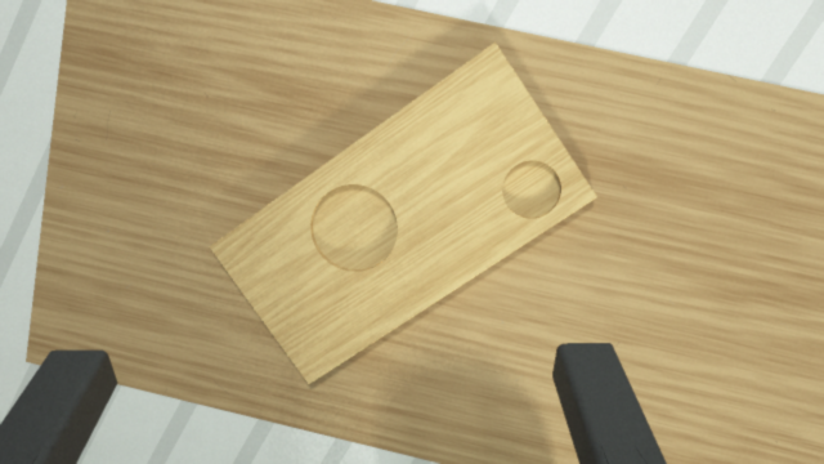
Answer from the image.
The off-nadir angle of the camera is 10°.
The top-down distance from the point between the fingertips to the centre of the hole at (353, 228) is 3.1 cm.
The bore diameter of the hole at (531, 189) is 2.7 cm.
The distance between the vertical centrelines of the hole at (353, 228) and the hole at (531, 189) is 8.7 cm.
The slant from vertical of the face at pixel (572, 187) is 90°.
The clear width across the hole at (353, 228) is 4.3 cm.
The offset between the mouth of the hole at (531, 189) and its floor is 0.5 cm.
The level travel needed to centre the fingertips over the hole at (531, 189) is 5.6 cm.
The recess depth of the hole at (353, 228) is 0.5 cm.
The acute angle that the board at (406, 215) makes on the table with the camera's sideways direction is 35°.
